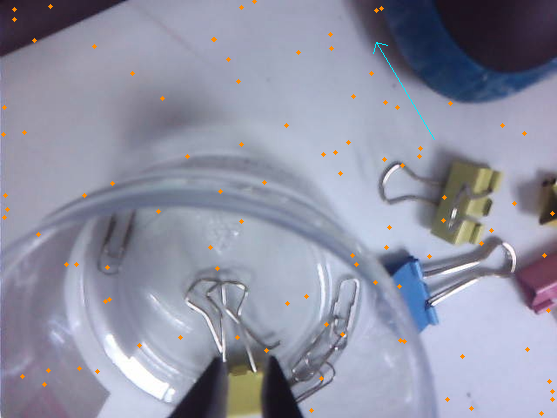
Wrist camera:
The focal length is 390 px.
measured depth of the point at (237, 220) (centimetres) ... 13
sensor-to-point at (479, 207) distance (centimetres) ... 13
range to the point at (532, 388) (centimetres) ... 15
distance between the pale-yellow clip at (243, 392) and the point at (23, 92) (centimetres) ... 12
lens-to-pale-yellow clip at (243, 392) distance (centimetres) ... 13
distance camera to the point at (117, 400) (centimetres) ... 14
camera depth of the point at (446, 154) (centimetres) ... 13
